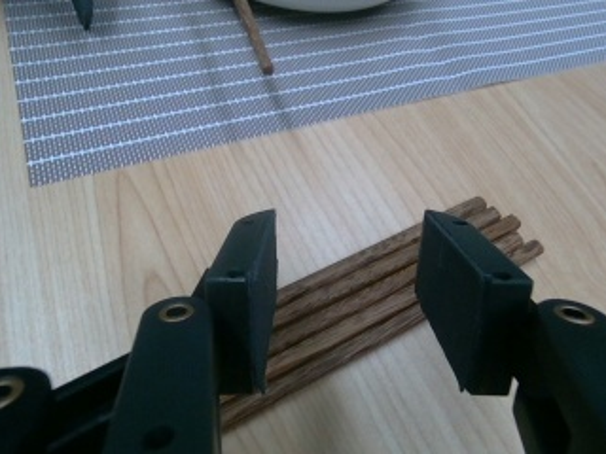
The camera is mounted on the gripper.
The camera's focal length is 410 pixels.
Please tell me the depth of the chopsticks at pixel x=353, y=294 as seen from the camera. Answer in millimetres.
Answer:
Roughly 155 millimetres.
For this image, determine the depth of the spot at x=89, y=93. Answer in millimetres.
Answer:
Roughly 192 millimetres.
Give the depth of the spot at x=142, y=89 relative to the camera. Answer in millimetres.
Answer:
Roughly 198 millimetres.
